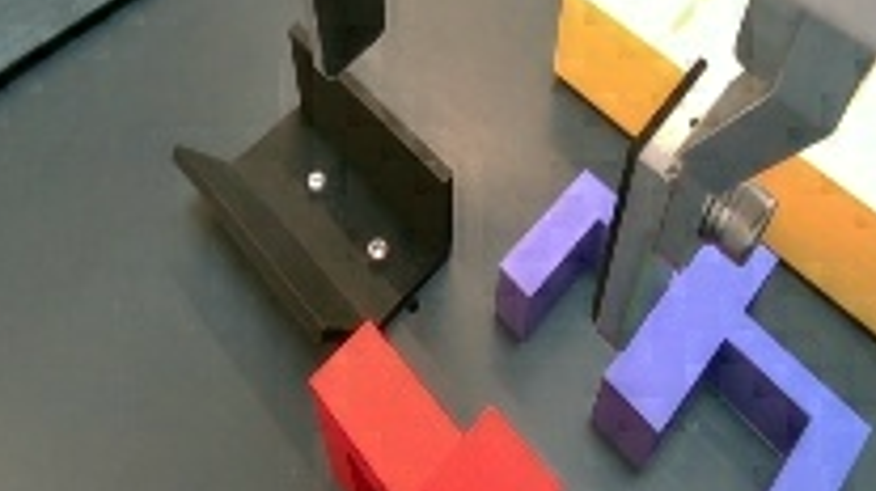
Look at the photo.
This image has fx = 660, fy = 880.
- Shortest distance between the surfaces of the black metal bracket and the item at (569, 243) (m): 0.03 m
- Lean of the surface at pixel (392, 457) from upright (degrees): 89°
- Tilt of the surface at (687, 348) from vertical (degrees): 90°
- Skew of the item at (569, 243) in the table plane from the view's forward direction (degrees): 45°
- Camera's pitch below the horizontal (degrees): 51°
